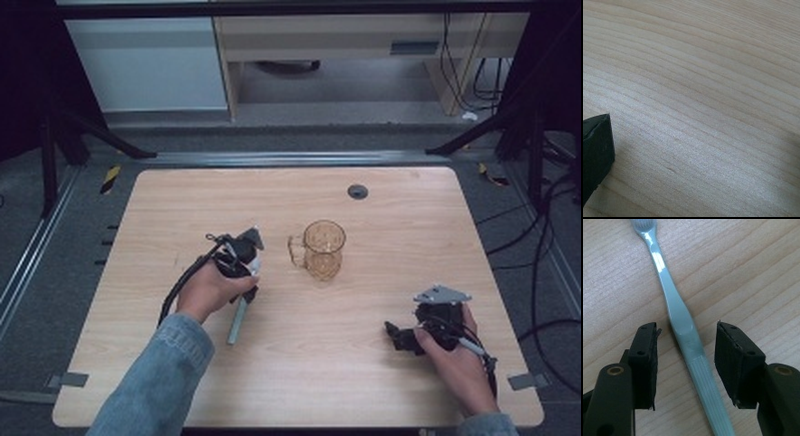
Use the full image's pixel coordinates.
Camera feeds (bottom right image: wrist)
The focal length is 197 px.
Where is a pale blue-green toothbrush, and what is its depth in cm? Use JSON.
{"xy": [673, 304], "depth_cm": 11.2}
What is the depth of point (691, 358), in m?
0.117
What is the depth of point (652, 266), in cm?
11.2
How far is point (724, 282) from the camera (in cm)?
11.5
